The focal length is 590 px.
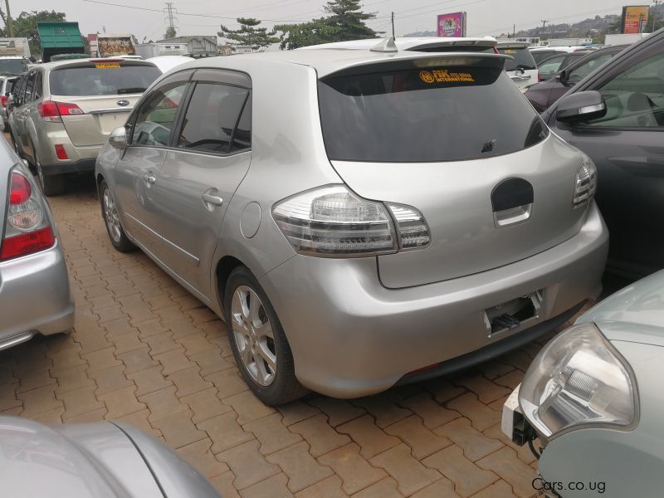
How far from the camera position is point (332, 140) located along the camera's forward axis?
2.38m

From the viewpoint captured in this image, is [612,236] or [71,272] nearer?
[612,236]

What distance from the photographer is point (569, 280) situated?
2619 mm

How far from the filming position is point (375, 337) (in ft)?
7.16

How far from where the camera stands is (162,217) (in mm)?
3561

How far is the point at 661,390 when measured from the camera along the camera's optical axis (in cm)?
120

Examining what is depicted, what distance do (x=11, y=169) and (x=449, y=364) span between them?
2.30 meters

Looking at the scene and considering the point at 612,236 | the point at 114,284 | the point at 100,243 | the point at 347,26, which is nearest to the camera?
the point at 612,236

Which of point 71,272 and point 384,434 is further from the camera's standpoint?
point 71,272

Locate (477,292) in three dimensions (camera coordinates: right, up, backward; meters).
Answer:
(0.58, -0.17, -2.31)

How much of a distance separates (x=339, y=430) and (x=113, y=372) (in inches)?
55.7

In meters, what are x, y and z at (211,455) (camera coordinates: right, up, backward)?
(-0.53, -0.90, -2.55)

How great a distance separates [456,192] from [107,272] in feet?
11.6

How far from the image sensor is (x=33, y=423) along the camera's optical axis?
1.55 metres

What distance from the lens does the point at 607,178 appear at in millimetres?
3285

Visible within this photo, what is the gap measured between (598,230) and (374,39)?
1.64m

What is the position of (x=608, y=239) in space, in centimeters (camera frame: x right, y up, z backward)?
(135, 5, -286)

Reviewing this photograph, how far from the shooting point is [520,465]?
2.37 metres

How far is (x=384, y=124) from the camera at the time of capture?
243 cm

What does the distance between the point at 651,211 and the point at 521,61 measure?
34.7ft

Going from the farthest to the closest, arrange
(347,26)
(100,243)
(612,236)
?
(347,26)
(100,243)
(612,236)

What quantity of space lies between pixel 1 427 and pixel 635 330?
1.59m
